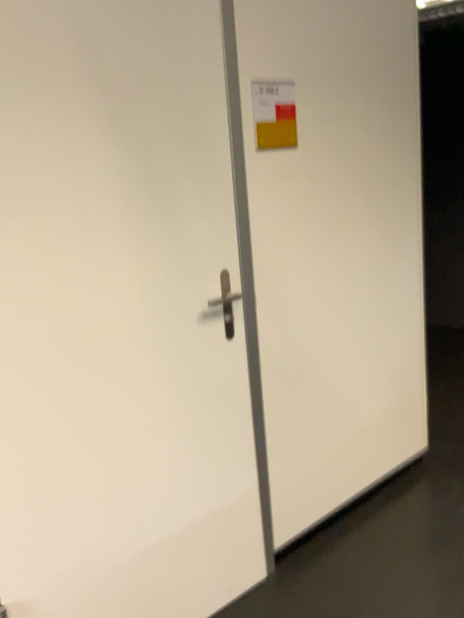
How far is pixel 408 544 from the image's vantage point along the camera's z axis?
96.6 inches

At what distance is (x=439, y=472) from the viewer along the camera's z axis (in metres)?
2.97

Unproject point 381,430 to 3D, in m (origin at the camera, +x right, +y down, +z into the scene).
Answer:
(0.65, 0.53, 2.86)

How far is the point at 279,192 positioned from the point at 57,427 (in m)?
1.08

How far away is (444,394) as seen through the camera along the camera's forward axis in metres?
3.86

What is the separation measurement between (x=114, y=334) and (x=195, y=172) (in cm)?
55

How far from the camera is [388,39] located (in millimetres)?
2584

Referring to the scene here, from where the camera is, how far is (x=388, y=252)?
2744mm

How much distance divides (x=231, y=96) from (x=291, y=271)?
25.3 inches

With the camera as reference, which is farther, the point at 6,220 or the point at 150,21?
the point at 150,21

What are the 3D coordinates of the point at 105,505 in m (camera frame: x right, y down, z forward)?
(-0.36, 0.55, 1.84)

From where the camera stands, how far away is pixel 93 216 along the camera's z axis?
1.72 m

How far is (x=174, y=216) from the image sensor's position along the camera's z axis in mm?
1912

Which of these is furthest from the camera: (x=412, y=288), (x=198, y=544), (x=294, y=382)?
(x=412, y=288)

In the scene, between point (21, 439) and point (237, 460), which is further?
point (237, 460)

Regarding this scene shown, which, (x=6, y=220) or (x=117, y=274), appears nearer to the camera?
(x=6, y=220)

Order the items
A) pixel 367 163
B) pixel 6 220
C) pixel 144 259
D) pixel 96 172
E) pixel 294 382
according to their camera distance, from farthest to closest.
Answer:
pixel 367 163, pixel 294 382, pixel 144 259, pixel 96 172, pixel 6 220

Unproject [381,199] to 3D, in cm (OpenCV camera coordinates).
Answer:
(62, -45, 267)

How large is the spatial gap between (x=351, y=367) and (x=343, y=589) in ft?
2.70

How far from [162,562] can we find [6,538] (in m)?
0.56

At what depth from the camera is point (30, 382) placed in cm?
164

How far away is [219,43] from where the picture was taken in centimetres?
195

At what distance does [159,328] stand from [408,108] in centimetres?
156
